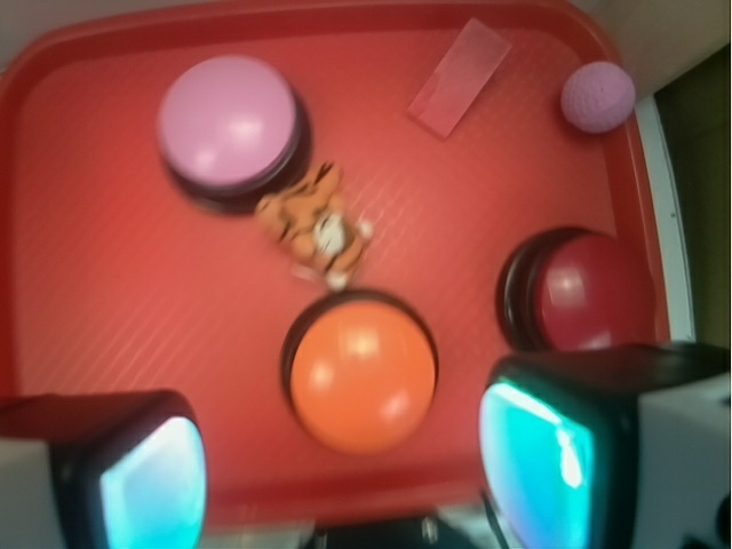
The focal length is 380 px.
How do the surface at (524, 207) and the small orange plush tiger at (312, 222) compare, which is closer to the camera?
The small orange plush tiger at (312, 222).

Could you estimate how much farther the surface at (660, 124) is from the camera than the surface at (212, 451), in cm?
~4.3 cm.

How far is the orange button at (361, 372) from where the picture was taken, in cm?
~17.8 cm.

